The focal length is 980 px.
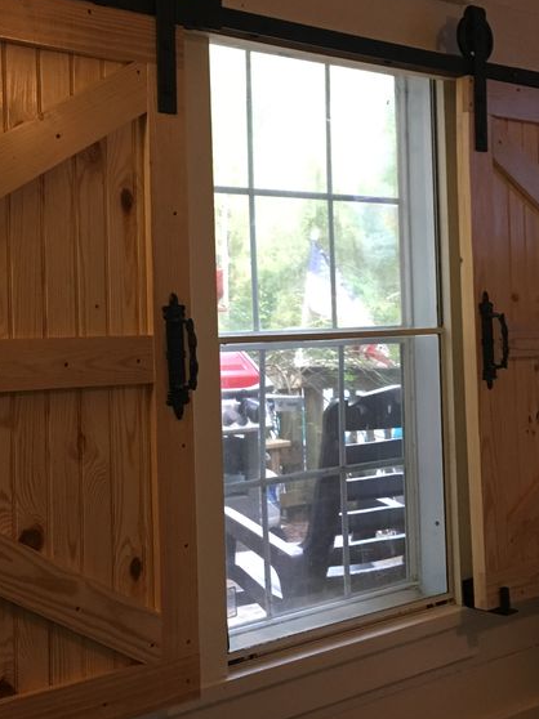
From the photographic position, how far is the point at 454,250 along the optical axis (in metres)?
3.15

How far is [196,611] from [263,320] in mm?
893

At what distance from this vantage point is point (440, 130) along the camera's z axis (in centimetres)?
316

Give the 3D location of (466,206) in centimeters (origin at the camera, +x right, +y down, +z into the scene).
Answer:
(61, -48, 305)

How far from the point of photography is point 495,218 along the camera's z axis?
3144 mm

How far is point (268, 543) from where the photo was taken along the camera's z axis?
2.89 meters

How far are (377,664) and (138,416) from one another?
1.17 metres

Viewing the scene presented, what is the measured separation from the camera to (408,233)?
128 inches

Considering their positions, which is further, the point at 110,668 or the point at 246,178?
the point at 246,178

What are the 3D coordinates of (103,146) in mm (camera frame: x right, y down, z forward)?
(-386, -498, 2247)

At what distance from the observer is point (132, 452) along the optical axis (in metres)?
2.30

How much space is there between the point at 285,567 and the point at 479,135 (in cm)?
146

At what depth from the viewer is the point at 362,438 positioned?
3.13 meters

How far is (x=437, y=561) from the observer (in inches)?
126

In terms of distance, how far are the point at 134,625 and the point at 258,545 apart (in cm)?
67

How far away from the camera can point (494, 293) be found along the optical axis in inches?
124

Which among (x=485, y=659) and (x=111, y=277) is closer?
(x=111, y=277)

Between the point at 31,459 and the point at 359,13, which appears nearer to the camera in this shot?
the point at 31,459

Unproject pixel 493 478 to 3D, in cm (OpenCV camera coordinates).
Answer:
(70, 37, 310)

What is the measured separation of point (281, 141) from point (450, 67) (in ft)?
2.03

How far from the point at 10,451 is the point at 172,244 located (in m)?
0.62
